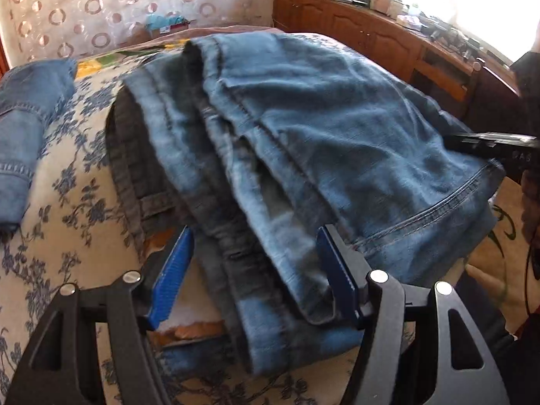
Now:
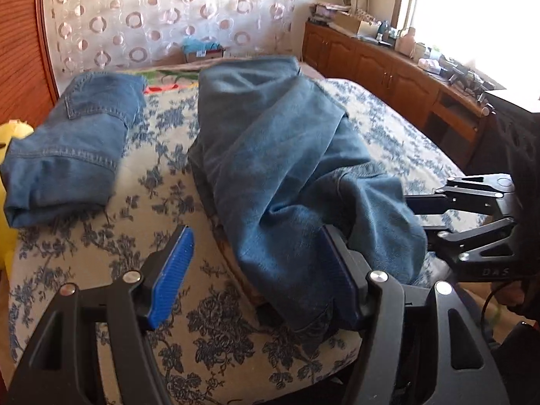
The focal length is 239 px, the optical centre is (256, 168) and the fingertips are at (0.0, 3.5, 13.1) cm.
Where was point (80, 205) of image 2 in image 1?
out of view
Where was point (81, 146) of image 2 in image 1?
out of view
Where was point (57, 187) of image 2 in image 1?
out of view
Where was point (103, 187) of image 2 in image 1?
[13, 202]
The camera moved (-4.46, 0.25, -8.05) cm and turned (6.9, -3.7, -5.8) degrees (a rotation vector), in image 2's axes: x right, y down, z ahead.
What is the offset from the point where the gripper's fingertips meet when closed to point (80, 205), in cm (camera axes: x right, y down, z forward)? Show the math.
In image 1: out of view, so can't triangulate
Depth ≈ 18.7 cm
Right of the camera ≈ -17.5 cm
Down from the camera ≈ 3.7 cm
Offset = (right, down, depth) - fingertips = (-17.5, 3.7, 18.7) - (0.0, 3.5, 13.1) = (-17.5, 0.2, 5.6) cm
Between the fingers? no
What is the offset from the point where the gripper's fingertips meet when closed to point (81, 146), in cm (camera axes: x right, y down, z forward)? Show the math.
In image 1: out of view, so can't triangulate
Depth ≈ 20.4 cm
Right of the camera ≈ -18.7 cm
Down from the camera ≈ -2.3 cm
Offset = (right, down, depth) - fingertips = (-18.7, -2.3, 20.4) - (0.0, 3.5, 13.1) = (-18.7, -5.8, 7.3) cm
Between the fingers? no
